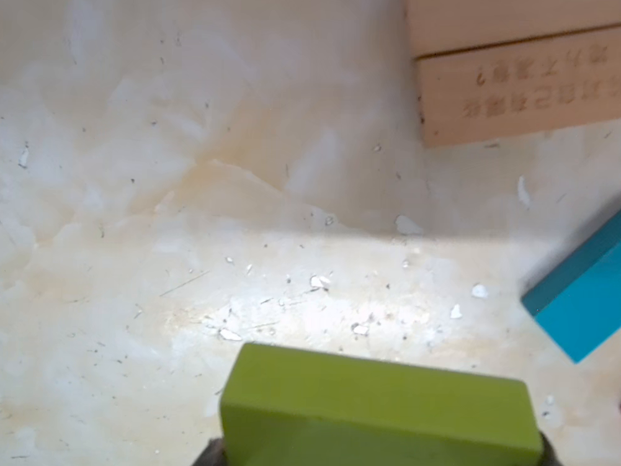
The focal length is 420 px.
I want to know how far the green brick at (378, 441) is from the camera. [inches] A rough figure will do. Leave out the unit. Answer: 3
What depth does the camera see pixel (248, 295) at (inches)? A rough figure will do. Leave out the unit. Answer: 6
I want to know how far pixel (0, 465) is from the camera. [inches] A rough figure will do. Leave out the unit. Answer: 8
What depth does the camera see pixel (111, 236) at (inches)? A rough figure will do. Leave out the unit. Answer: 6
If I'm looking through this camera, how far away is pixel (96, 101) (inches)? A rough figure will do. Leave out the unit. Answer: 6
Which sits in front relative to the camera, pixel (224, 411) or pixel (613, 330)? Answer: pixel (224, 411)
I'm wondering how far pixel (248, 295) is from the green brick at (378, 441). [inches] A rough figure will do. Leave out the unit. Answer: 4
